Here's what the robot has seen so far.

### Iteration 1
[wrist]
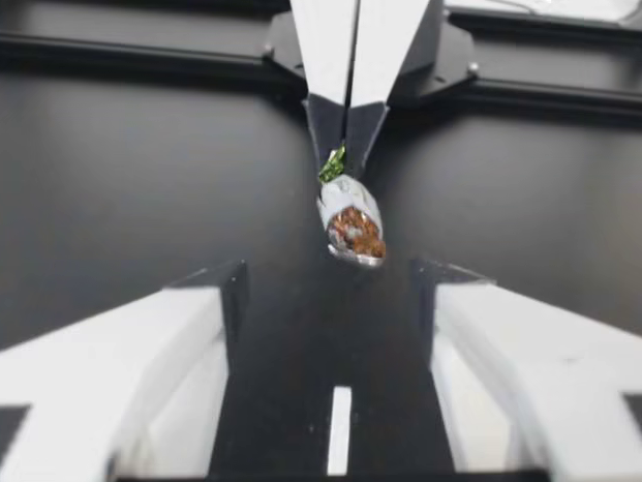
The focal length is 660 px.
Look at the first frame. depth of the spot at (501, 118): 0.583 metres
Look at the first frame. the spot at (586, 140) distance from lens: 0.562 metres

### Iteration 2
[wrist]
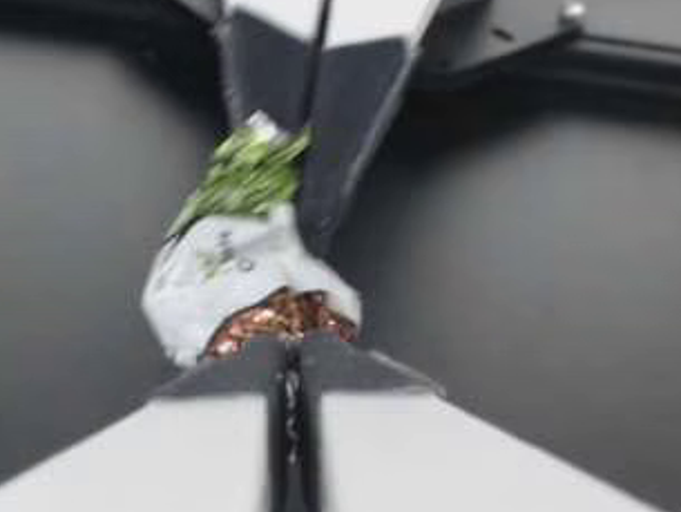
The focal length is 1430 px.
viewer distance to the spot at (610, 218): 0.535 metres
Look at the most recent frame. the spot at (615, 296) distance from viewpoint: 0.498 metres

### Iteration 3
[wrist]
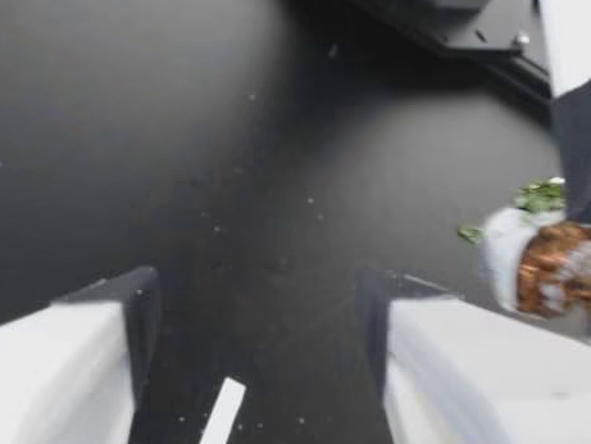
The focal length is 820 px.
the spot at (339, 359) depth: 0.362 metres
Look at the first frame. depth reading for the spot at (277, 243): 0.446 metres
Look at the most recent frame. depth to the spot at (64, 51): 0.401 metres
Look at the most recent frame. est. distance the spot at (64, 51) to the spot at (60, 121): 0.047 metres
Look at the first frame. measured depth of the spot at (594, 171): 0.527 metres
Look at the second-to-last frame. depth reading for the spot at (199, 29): 0.580 metres
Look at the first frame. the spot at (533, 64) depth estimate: 0.664 metres
